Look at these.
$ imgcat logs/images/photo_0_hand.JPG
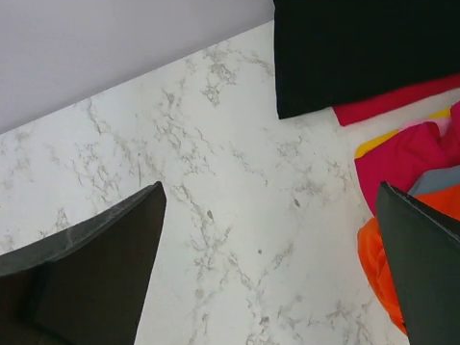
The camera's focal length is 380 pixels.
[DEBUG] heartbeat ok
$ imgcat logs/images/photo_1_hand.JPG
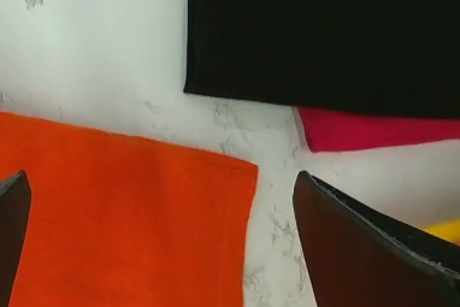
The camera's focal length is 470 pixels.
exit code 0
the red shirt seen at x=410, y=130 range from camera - 33.5 centimeters
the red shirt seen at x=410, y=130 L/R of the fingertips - Right
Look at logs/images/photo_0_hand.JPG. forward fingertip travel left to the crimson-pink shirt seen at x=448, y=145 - 17.4 centimeters
